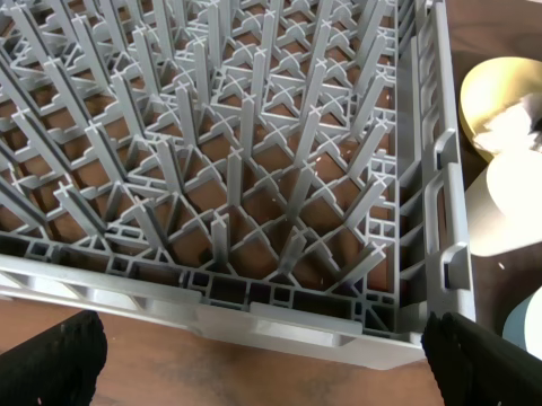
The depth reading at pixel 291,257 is 27.3 centimetres.
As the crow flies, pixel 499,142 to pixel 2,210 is 49.8 centimetres.
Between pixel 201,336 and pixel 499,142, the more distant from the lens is pixel 499,142.
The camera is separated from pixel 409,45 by 39.9 centimetres.
